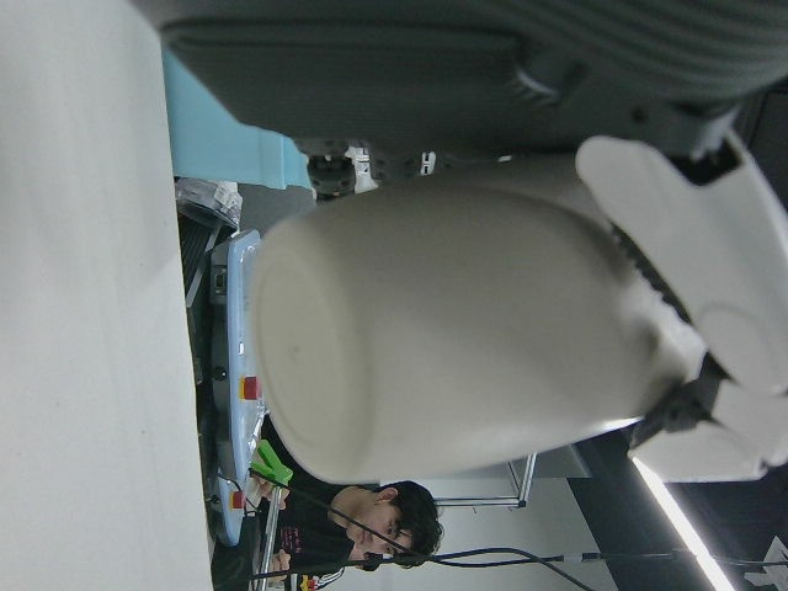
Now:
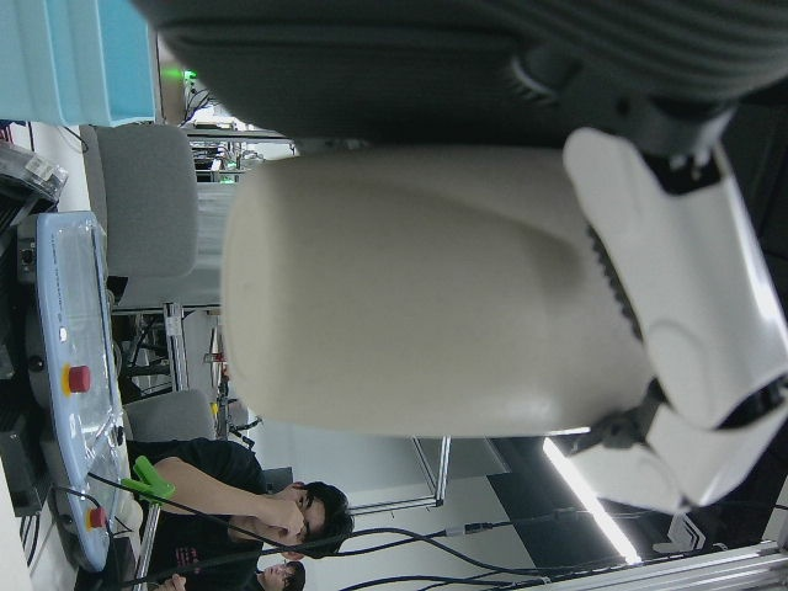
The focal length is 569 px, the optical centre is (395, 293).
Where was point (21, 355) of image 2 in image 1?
[208, 365]
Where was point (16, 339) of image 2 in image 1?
[205, 351]
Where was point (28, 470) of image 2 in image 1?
[206, 464]
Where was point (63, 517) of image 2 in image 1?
[212, 497]
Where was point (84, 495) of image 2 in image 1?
[232, 480]
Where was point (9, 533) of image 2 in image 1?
[201, 523]
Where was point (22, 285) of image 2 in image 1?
[212, 305]
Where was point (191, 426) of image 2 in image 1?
hidden
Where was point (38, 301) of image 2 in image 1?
[226, 320]
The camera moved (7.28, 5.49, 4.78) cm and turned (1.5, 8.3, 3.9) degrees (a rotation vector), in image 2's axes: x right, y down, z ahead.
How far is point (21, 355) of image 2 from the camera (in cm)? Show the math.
Same point in image 1: (208, 365)
Lens distortion: small
Corrected for the turn = (208, 365) rotated by (-1.5, -8.3, -3.9) degrees = (117, 401)
Parallax in x = 117 − 21 = 96 px
Pixels from centre = 117 − 395 = -278 px
Depth = (focal length × move right − pixels from centre × move ahead) / parallax = (569 × 7.28 − (-278) × 4.78) / 96 = (4142.32 − (-1328.84)) / 96 = 5471.16 / 96 = 57.0 cm
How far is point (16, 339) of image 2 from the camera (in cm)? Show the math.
Same point in image 1: (205, 351)
Lens distortion: small
Corrected for the turn = (205, 351) rotated by (-1.5, -8.3, -3.9) degrees = (113, 387)
Parallax in x = 113 − 16 = 97 px
Pixels from centre = 113 − 395 = -282 px
Depth = (focal length × move right − pixels from centre × move ahead) / parallax = (569 × 7.28 − (-282) × 4.78) / 97 = (4142.32 − (-1347.96)) / 97 = 5490.28 / 97 = 56.6 cm
